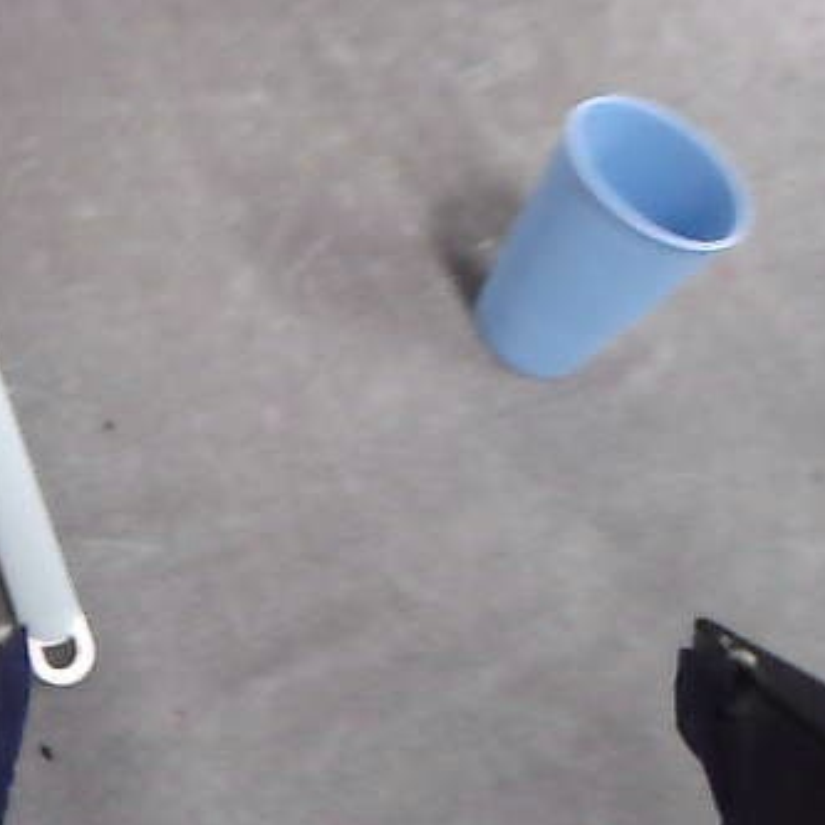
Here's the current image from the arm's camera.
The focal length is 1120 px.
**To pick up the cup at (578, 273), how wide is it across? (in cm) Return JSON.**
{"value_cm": 7.2}

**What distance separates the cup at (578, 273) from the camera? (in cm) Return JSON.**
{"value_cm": 45.9}

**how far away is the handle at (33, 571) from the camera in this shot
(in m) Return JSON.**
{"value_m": 0.351}

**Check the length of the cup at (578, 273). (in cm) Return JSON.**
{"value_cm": 12.3}

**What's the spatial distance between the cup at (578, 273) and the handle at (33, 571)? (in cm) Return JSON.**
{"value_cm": 24.4}

